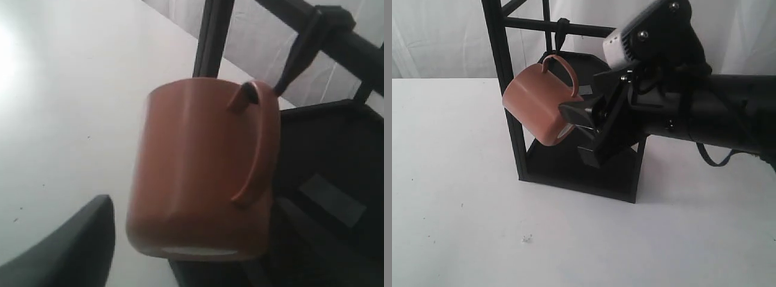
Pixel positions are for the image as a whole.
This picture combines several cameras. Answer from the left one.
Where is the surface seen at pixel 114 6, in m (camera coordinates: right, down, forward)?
(-0.216, -0.384, 0.948)

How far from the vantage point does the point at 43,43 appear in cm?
73.1

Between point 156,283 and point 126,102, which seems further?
point 126,102

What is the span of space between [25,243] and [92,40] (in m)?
0.520

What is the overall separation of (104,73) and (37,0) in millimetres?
389

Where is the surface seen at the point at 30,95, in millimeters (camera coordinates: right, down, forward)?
(-279, -82, 592)

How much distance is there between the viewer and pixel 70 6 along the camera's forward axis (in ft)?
2.947

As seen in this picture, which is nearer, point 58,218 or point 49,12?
point 58,218

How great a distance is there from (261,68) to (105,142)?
499 millimetres

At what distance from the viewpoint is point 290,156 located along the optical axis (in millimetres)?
340

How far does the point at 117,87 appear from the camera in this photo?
652mm

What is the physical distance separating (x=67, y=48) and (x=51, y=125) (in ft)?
0.852

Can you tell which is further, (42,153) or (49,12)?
(49,12)

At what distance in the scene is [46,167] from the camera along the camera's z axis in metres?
0.480

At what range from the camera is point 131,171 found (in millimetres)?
499

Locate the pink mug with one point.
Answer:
(203, 166)

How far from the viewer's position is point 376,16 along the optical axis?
61.7 cm

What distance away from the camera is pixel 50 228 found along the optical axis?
411 mm

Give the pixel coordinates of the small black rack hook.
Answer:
[302,44]
